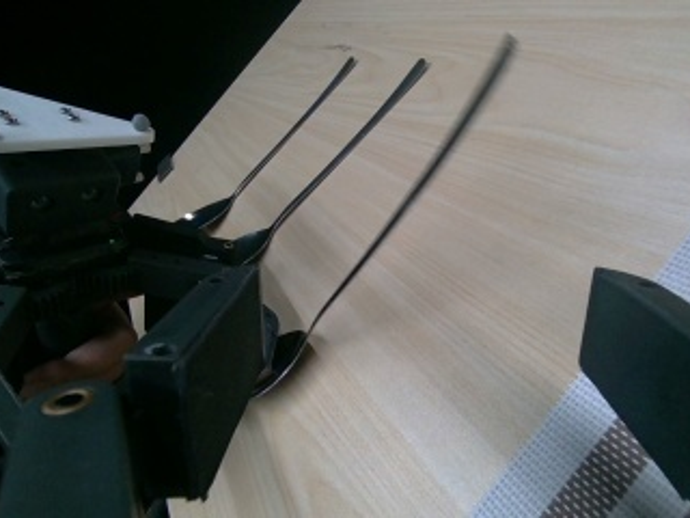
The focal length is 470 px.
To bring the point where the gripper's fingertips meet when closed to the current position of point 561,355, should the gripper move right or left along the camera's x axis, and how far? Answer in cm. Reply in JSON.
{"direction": "right", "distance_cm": 4.7}

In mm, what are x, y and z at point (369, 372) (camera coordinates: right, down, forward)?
(10, 43, 178)

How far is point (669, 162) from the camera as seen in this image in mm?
140

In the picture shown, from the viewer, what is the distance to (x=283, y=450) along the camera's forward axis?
0.612ft

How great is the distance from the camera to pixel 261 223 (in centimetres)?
29.9

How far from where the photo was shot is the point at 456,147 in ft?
0.70

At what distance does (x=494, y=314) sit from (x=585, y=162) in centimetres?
6.4

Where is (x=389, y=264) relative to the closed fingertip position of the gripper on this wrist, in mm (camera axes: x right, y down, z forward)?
(3, -4, 91)

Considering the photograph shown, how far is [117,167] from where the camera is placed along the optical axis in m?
0.22

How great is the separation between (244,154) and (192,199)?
0.206 feet

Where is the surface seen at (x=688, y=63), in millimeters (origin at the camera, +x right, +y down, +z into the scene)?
(119, -68, 153)

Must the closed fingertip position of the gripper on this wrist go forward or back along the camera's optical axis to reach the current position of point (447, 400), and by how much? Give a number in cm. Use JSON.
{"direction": "forward", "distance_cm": 3.8}

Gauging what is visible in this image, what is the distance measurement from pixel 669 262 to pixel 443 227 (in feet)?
0.28

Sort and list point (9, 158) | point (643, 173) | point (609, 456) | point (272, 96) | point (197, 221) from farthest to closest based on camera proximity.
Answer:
point (272, 96), point (197, 221), point (9, 158), point (643, 173), point (609, 456)

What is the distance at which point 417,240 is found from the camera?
19.8 cm

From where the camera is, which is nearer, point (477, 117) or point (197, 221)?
point (477, 117)

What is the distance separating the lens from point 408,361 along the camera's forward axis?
0.553 ft

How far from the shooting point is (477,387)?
14.5 cm

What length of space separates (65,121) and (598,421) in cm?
22.4

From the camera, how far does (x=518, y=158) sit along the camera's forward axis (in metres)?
0.18

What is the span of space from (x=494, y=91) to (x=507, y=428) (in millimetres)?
154

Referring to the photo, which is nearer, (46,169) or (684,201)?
(684,201)

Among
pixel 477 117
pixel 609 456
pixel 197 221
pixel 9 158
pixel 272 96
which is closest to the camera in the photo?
pixel 609 456

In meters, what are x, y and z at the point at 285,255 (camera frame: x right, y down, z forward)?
(-0.032, -0.002, 0.261)

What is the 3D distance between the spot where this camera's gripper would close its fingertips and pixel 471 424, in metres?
0.06

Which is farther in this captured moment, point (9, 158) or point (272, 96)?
point (272, 96)

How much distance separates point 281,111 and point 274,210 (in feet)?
0.40
